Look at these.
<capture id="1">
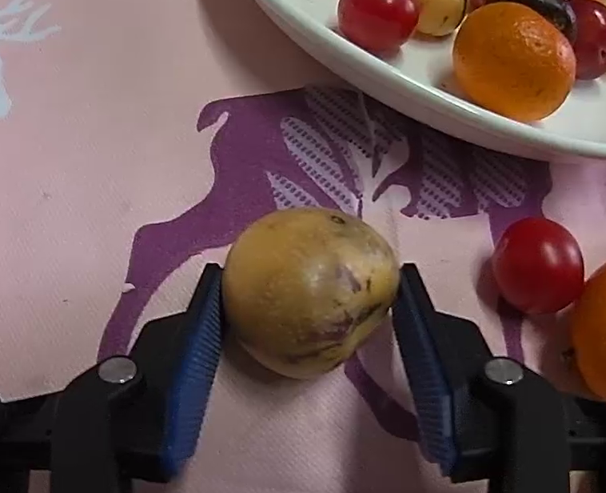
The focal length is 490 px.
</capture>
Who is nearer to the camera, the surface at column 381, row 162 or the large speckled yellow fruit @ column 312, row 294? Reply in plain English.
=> The large speckled yellow fruit @ column 312, row 294, by the look of it.
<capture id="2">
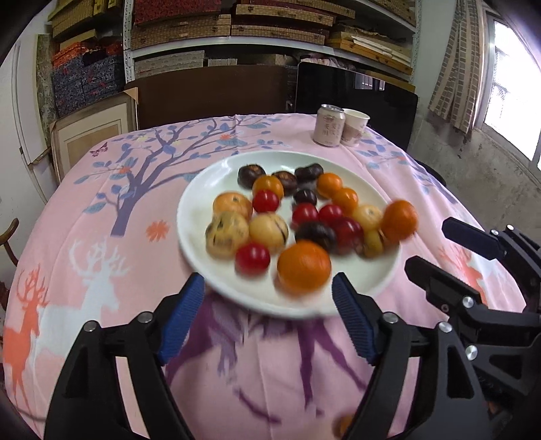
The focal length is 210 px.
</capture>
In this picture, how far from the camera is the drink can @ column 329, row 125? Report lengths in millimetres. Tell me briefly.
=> 406 millimeters.
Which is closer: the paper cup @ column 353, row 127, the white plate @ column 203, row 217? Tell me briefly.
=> The white plate.
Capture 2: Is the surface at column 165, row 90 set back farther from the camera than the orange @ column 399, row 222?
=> Yes
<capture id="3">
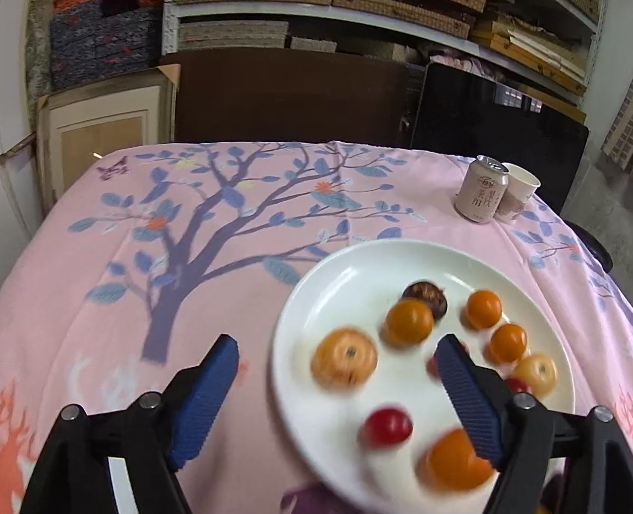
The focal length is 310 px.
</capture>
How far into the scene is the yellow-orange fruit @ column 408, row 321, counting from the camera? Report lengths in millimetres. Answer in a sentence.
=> That's 217 millimeters.
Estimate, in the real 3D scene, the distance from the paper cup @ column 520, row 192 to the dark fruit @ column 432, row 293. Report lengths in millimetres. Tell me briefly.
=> Somewhere around 282 millimeters.
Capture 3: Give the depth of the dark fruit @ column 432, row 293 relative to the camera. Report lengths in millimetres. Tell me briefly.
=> About 250 millimeters from the camera.
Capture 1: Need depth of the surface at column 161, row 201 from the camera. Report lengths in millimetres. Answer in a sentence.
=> The depth is 143 millimeters.
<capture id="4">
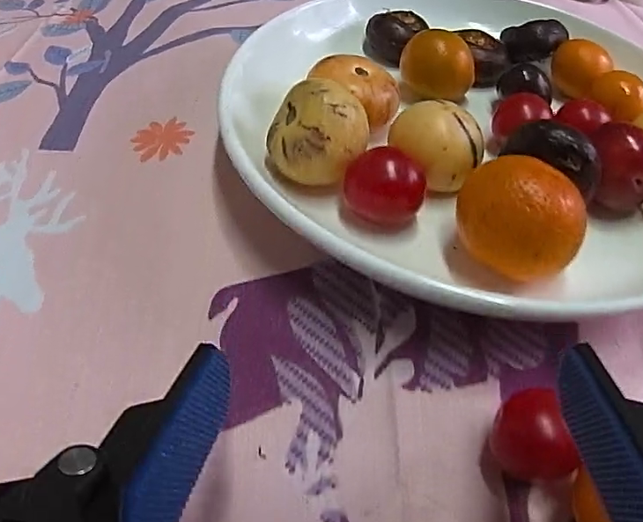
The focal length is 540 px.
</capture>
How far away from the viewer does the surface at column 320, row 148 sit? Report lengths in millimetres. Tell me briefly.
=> 197 millimeters, roughly.
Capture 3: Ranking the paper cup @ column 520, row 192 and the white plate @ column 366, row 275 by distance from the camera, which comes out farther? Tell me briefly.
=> Farther: the paper cup
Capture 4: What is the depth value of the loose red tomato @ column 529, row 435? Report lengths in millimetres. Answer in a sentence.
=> I'd say 138 millimeters.
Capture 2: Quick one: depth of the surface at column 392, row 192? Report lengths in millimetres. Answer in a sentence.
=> The surface at column 392, row 192 sits about 323 millimeters away.
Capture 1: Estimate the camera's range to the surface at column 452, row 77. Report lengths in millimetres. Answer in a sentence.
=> It's roughly 182 millimeters from the lens.
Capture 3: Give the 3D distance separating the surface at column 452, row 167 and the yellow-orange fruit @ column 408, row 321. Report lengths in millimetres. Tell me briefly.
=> About 452 millimeters.
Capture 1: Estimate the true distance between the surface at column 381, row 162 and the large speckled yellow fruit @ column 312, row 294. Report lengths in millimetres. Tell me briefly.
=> Straight line: 81 millimeters.
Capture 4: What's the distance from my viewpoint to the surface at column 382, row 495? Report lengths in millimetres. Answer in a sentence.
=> It's 150 millimeters away.
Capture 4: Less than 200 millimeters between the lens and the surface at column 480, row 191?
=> Yes
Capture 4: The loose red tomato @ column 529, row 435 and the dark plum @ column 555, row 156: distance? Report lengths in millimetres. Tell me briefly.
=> 105 millimeters
